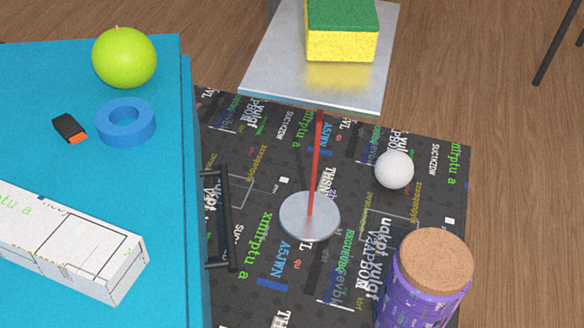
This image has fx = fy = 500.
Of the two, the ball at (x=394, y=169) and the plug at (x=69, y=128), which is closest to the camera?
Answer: the plug
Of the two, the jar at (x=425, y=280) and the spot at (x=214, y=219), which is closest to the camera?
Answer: the jar at (x=425, y=280)
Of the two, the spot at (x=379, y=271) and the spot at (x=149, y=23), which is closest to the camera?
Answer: the spot at (x=379, y=271)
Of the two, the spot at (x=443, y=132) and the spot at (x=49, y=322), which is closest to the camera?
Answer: the spot at (x=49, y=322)
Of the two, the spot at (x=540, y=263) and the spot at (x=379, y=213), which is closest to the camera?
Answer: the spot at (x=379, y=213)
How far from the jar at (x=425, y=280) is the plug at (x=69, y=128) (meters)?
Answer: roughly 0.398 m
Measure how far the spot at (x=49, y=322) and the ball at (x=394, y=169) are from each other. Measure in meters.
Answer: roughly 0.468 m
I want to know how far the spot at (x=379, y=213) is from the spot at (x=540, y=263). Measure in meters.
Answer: roughly 0.895 m
